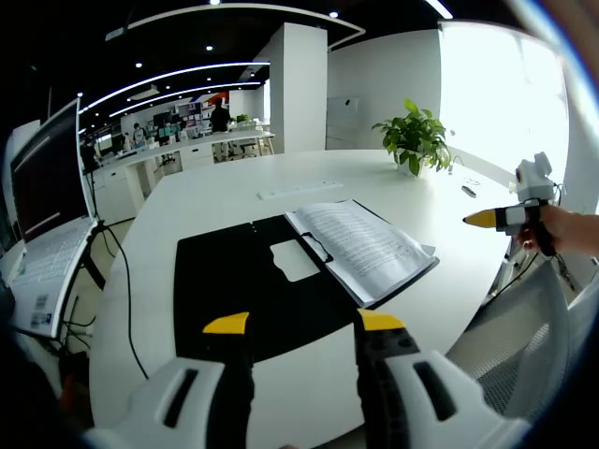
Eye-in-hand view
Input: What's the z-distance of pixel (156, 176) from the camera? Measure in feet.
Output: 7.7 feet or so.
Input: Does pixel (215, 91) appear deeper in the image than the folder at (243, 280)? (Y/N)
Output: Y.
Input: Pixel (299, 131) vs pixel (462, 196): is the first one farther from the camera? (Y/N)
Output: Y.
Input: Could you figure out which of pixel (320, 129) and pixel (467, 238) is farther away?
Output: I'd go with pixel (320, 129).
